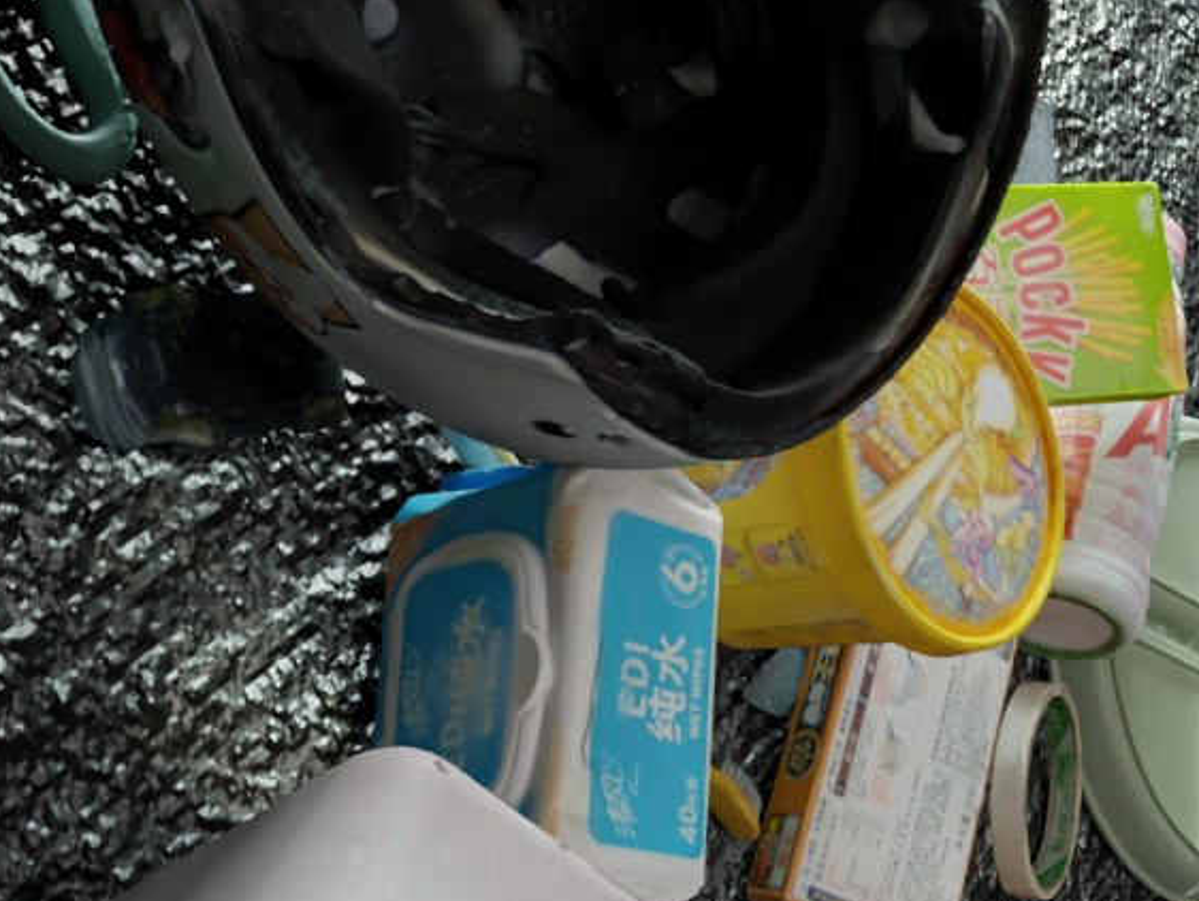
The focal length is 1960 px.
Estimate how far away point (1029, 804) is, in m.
0.763
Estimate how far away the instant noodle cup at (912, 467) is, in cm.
63.4
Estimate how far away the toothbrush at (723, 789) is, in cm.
63.0
